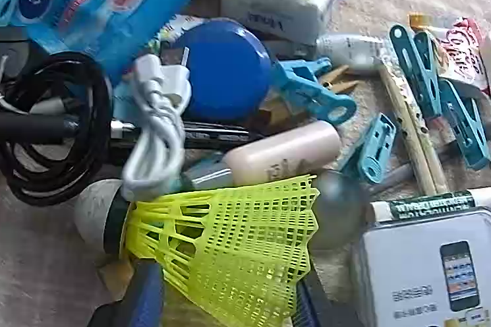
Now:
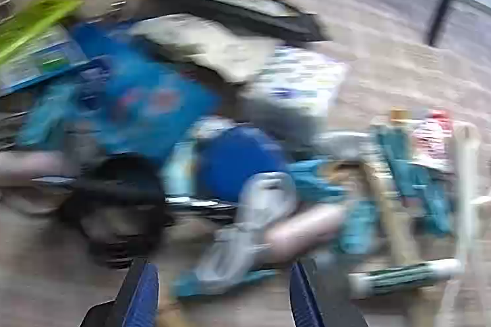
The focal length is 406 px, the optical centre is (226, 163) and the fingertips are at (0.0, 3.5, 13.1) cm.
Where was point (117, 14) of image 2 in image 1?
out of view
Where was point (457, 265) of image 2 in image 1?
out of view
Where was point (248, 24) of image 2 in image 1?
out of view
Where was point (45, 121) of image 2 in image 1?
out of view
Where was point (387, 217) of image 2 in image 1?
[412, 139]
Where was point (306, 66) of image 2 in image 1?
out of view
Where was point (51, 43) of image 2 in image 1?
out of view
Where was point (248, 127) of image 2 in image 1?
[228, 23]
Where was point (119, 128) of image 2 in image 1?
[64, 35]
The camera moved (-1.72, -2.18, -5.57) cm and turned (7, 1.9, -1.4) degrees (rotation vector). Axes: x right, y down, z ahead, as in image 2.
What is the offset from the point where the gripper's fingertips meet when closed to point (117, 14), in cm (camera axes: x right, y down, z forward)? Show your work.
In image 1: out of view, so can't triangulate
Estimated depth ≈ 29.9 cm
Right of the camera ≈ -8.6 cm
Down from the camera ≈ -11.9 cm
Offset = (right, down, depth) − fingertips = (-8.6, -11.9, 29.9) − (0.0, 3.5, 13.1) = (-8.6, -15.4, 16.8) cm
Between the fingers? no
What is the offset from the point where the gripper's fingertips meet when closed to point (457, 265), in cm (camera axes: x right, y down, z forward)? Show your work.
In image 1: out of view, so can't triangulate
Estimated depth ≈ 22.0 cm
Right of the camera ≈ 14.6 cm
Down from the camera ≈ 6.4 cm
Offset = (right, down, depth) − fingertips = (14.6, 6.4, 22.0) − (0.0, 3.5, 13.1) = (14.6, 2.9, 8.9) cm
Between the fingers? no
